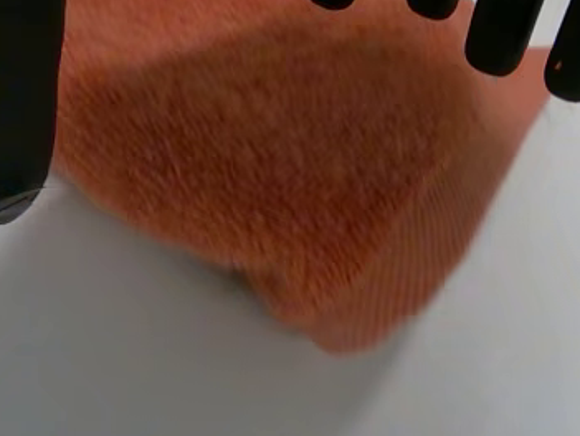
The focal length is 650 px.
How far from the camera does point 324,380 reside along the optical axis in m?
0.16

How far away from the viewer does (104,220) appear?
156mm

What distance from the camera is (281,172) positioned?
0.18 m

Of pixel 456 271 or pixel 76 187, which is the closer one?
pixel 76 187

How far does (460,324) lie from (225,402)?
73 mm

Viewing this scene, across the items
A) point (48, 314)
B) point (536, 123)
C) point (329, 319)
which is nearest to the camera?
point (48, 314)

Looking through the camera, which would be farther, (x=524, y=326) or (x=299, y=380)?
(x=524, y=326)

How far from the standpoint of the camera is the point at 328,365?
0.16 meters

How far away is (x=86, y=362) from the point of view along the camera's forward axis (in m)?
0.14

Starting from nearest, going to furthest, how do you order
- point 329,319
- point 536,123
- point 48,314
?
point 48,314
point 329,319
point 536,123

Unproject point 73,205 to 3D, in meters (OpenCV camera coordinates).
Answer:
(-0.050, -0.003, 0.154)

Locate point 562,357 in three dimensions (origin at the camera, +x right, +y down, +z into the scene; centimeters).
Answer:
(8.2, 4.2, 19.3)

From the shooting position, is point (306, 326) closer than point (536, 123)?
Yes

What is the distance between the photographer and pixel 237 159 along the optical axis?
17.8cm

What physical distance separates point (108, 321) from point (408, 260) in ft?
0.28

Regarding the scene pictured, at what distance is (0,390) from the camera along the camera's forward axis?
0.13 m

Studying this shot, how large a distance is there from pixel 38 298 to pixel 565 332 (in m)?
0.15

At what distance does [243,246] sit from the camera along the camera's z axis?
0.16 m

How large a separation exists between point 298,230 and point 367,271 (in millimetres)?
22

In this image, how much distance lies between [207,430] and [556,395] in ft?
0.34

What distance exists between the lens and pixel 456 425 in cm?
16.6

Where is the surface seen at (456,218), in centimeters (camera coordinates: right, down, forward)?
(5.3, 0.0, 20.2)
